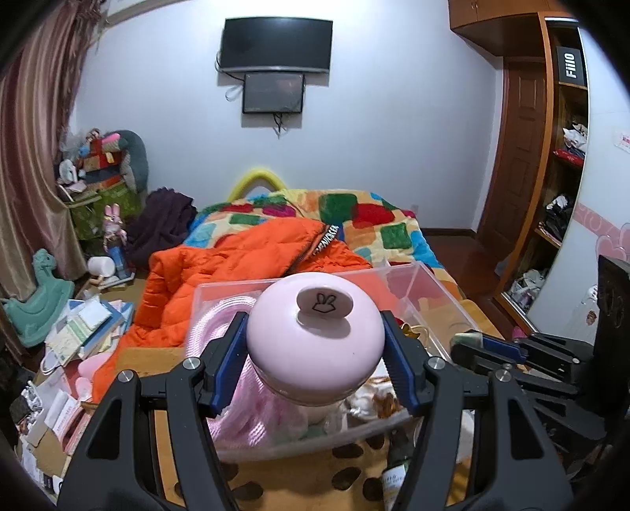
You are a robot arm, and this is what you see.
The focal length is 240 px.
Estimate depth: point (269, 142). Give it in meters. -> 1.54 m
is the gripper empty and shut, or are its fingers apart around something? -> apart, holding something
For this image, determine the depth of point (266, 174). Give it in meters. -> 1.63 m
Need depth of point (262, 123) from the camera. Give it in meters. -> 1.45 m
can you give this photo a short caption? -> gripper at work in a cluttered bedroom
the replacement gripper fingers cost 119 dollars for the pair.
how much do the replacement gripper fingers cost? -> 119 dollars
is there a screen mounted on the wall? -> yes
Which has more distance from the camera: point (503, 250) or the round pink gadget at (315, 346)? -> point (503, 250)
